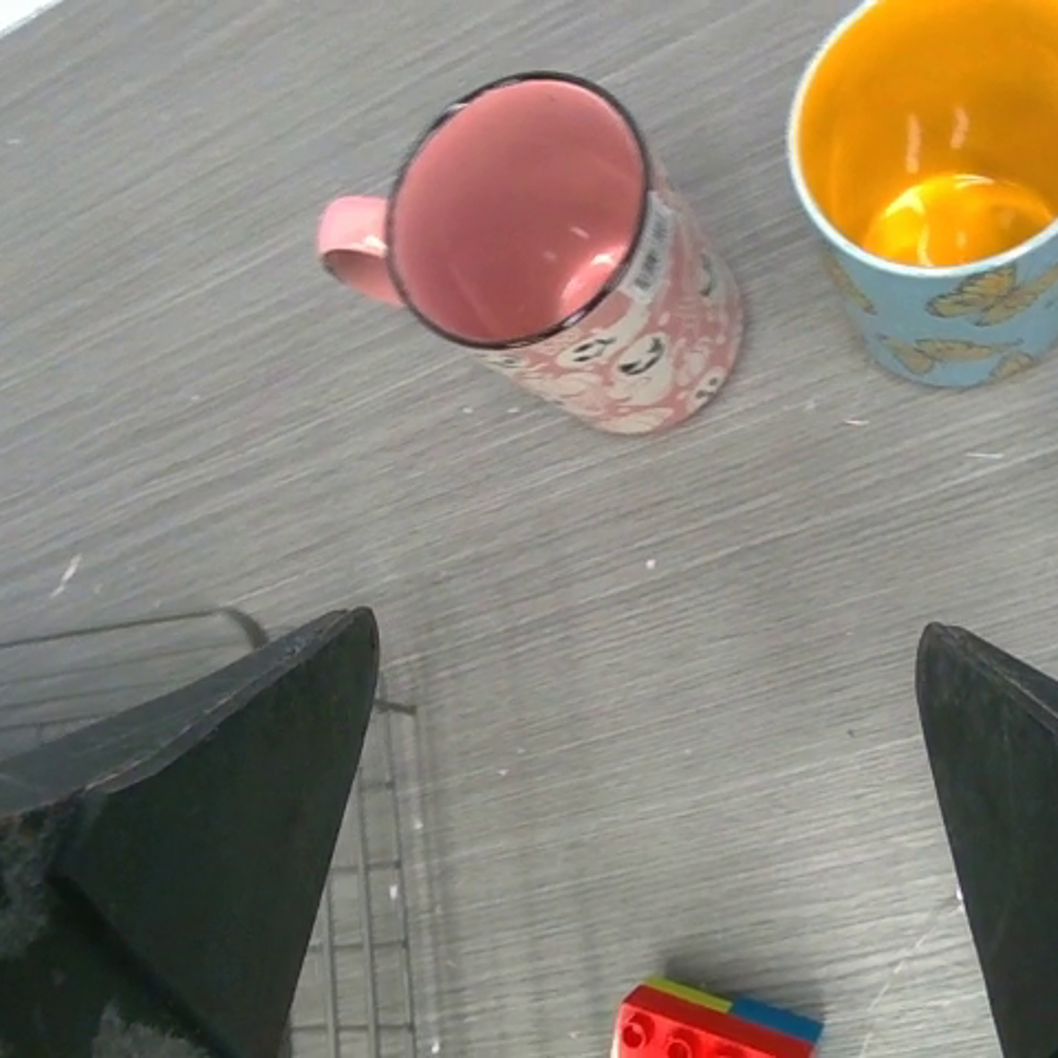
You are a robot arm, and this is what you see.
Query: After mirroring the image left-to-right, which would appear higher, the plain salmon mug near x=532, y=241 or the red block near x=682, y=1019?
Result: the plain salmon mug
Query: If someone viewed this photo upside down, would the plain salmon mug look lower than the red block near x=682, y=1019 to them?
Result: yes
